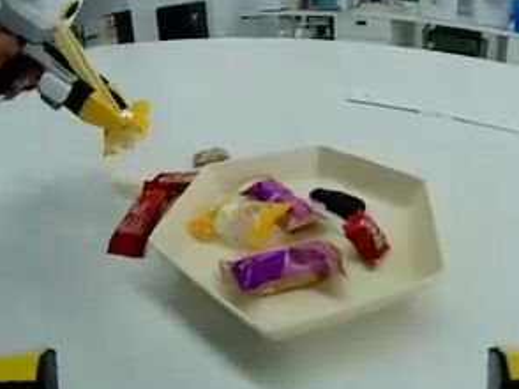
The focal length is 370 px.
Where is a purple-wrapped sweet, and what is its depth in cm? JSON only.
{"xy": [283, 269], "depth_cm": 23.4}
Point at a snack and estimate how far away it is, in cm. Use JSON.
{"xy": [242, 221], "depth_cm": 28.0}
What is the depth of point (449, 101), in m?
0.58
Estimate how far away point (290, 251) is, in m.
0.24
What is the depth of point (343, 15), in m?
2.30
